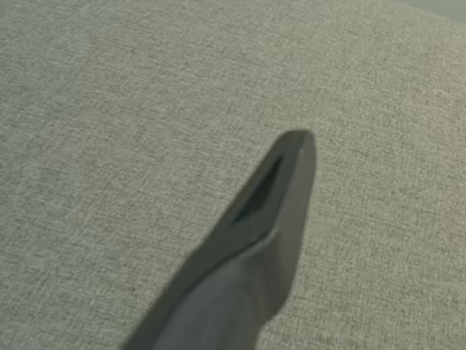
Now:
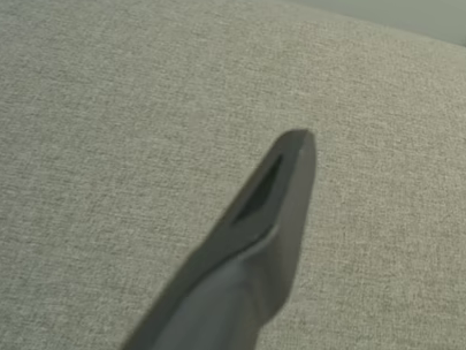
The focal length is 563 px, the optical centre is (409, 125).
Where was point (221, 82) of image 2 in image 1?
[373, 76]
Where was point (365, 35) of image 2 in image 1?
out of view
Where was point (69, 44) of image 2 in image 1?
[243, 30]
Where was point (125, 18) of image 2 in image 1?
[288, 12]
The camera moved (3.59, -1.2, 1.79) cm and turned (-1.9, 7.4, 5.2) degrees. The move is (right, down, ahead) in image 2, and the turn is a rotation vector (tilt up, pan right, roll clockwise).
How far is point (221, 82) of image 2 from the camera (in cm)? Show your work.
Same point in image 1: (373, 76)
Lens distortion: small
Corrected for the turn = (373, 76) rotated by (1.9, -7.4, -5.2) degrees = (294, 63)
Parallax in x = 294 - 221 = 73 px
Pixels from centre = 294 - 409 = -115 px
Depth = (focal length * move right - pixels from centre * move ahead) / parallax = (563 * 3.59 - (-115) * 1.79) / 73 = (2021.17 - (-205.85)) / 73 = 2227.02 / 73 = 30.5 cm
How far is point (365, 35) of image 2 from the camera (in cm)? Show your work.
Same point in image 1: out of view, so can't triangulate
Depth by eye ≈ 39.3 cm
